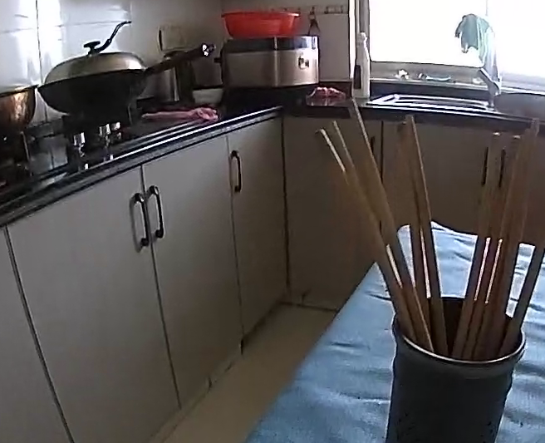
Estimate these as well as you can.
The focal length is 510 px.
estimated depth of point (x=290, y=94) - 178 cm
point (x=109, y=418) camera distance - 108 cm
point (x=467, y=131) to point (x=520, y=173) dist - 132 cm
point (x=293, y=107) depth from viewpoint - 175 cm
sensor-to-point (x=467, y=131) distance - 151 cm
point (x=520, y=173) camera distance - 30 cm
